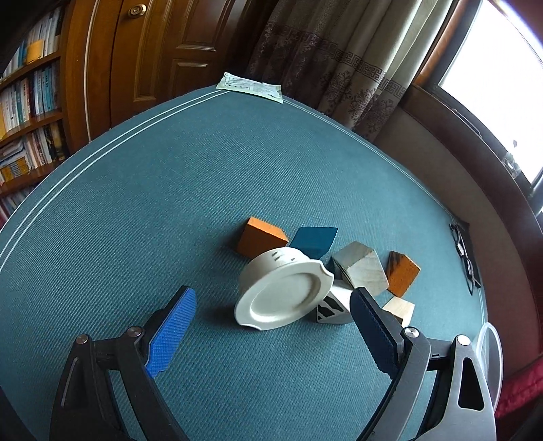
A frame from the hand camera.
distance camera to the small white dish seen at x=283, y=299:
12.6 cm
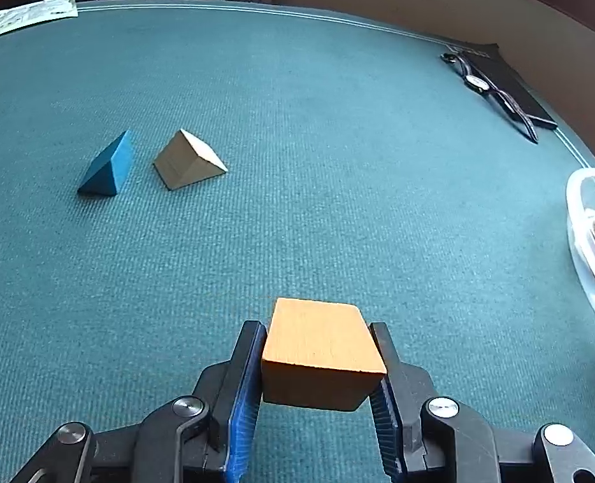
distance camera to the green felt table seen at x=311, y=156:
25.7 cm
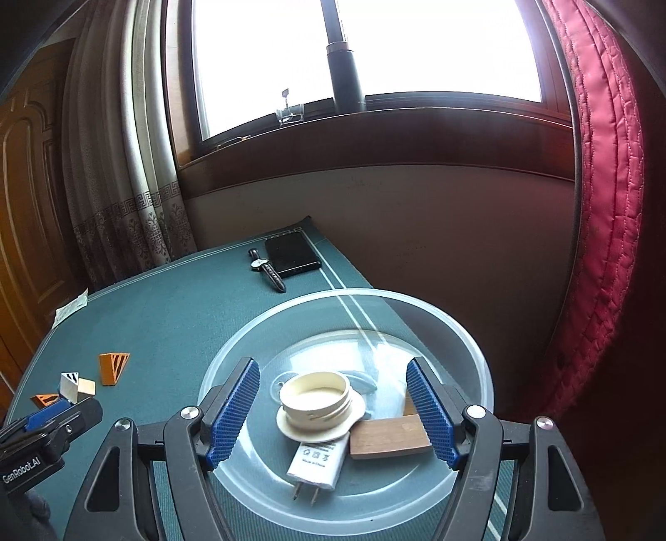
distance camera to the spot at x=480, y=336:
55.0 cm
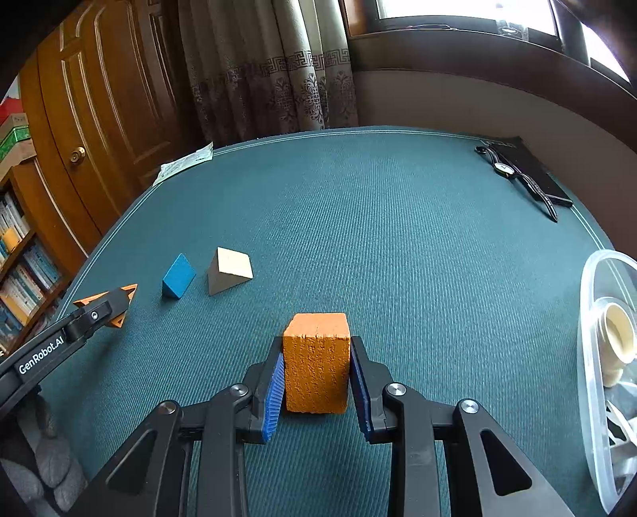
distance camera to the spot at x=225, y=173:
34.0 cm
